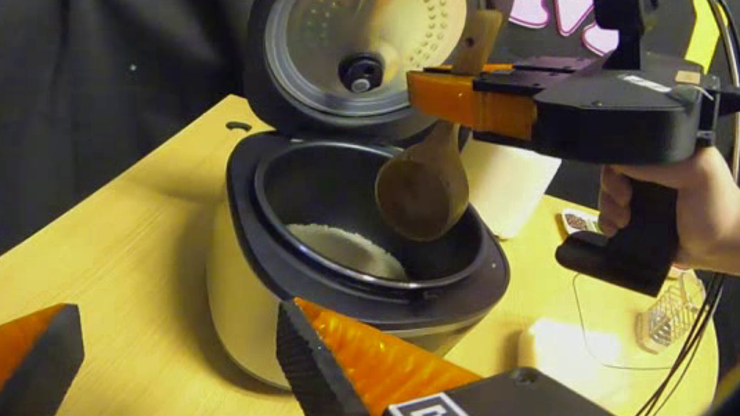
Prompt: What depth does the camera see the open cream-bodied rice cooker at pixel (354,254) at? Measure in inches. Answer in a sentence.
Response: In this image, the depth of the open cream-bodied rice cooker at pixel (354,254) is roughly 18.3 inches.

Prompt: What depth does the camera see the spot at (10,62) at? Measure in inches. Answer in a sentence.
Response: In this image, the depth of the spot at (10,62) is roughly 22.3 inches.

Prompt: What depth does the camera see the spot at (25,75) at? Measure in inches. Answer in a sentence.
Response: In this image, the depth of the spot at (25,75) is roughly 24.3 inches.

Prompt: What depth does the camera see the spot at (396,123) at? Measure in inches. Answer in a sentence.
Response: In this image, the depth of the spot at (396,123) is roughly 17.4 inches.

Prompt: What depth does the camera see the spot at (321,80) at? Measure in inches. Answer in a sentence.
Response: In this image, the depth of the spot at (321,80) is roughly 15.4 inches.

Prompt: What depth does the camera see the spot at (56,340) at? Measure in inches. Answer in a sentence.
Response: In this image, the depth of the spot at (56,340) is roughly 4.1 inches.

